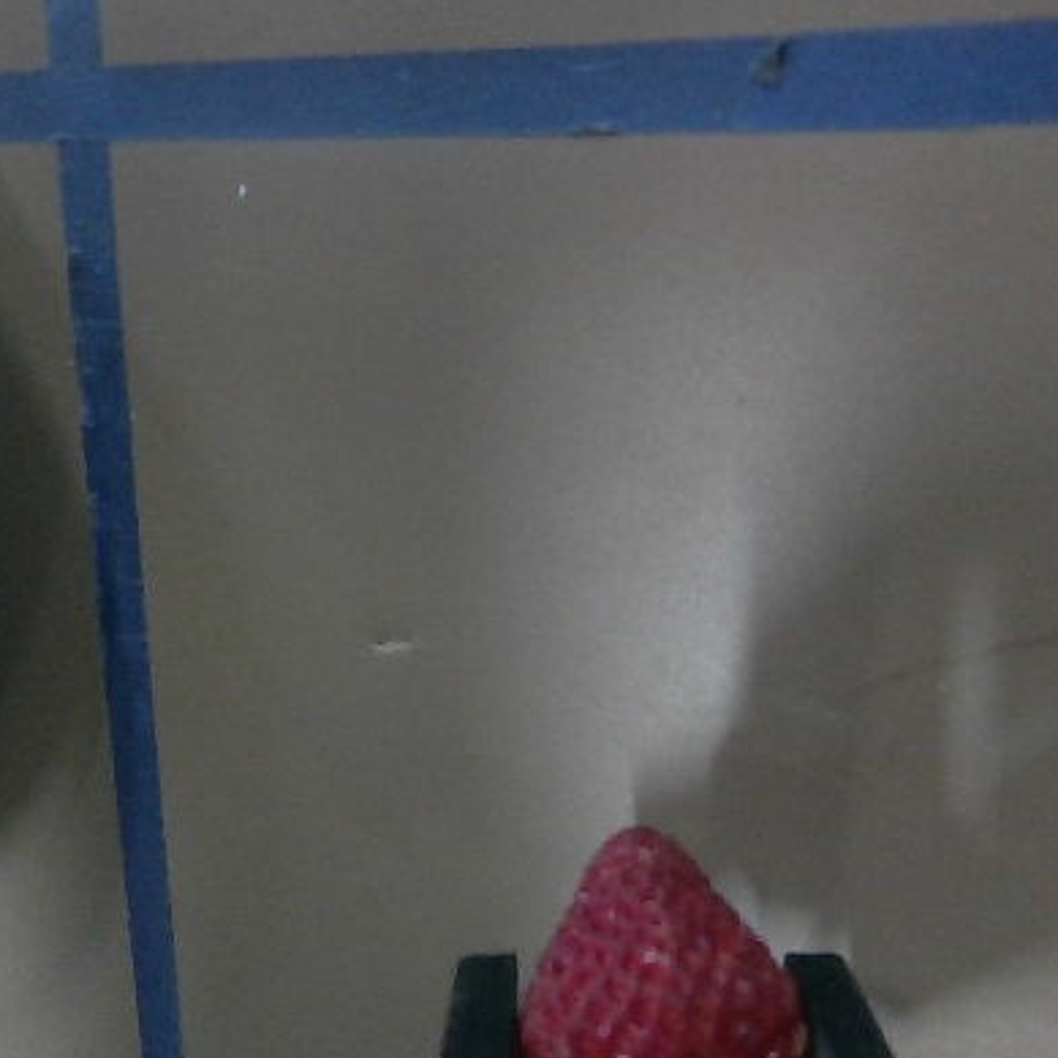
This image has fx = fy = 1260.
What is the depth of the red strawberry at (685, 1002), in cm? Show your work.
True size ≈ 3.0 cm
Opposite edges: (524, 1012), (798, 996)
Apparent size = sqrt((798 - 524)^2 + (1012 - 996)^2) = 274 px
Depth = focal length * true size / apparent size = 1260 * 3.0 / 274 = 13.8 cm
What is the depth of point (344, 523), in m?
0.18
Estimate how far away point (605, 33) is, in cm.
14.3
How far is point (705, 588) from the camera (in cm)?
15.5
